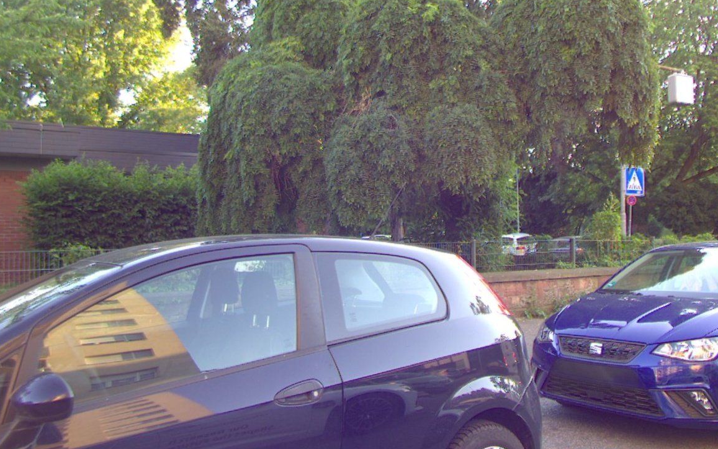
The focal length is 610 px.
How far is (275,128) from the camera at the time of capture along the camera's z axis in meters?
9.94

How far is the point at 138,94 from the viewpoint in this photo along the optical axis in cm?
4667

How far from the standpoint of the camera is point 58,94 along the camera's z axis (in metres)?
39.3

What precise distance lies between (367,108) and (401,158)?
3.28ft

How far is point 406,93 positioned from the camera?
9.54 metres

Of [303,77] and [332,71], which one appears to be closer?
[303,77]

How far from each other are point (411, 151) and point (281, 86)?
236 centimetres

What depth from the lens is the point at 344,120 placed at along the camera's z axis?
9.75m

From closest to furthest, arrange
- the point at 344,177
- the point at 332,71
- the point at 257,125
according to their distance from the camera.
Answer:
the point at 344,177, the point at 257,125, the point at 332,71

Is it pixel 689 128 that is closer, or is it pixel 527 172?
pixel 689 128

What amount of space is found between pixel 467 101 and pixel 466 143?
2.40 ft

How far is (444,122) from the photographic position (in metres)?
9.00

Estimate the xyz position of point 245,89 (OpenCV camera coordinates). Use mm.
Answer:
(-1902, -2158, 10114)

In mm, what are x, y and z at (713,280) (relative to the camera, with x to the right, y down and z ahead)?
(3532, 530, 6135)

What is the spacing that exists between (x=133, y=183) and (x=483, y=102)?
855 cm

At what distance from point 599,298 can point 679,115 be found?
31354 mm

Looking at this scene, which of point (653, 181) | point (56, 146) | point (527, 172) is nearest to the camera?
point (56, 146)

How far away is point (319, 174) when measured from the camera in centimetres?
1006

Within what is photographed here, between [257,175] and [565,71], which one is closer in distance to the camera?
[565,71]

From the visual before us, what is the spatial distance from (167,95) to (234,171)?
3923 centimetres

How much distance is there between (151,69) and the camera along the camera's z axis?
44405mm

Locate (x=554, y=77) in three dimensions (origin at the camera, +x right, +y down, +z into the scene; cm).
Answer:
(296, -213, 924)

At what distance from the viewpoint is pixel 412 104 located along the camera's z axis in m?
9.58
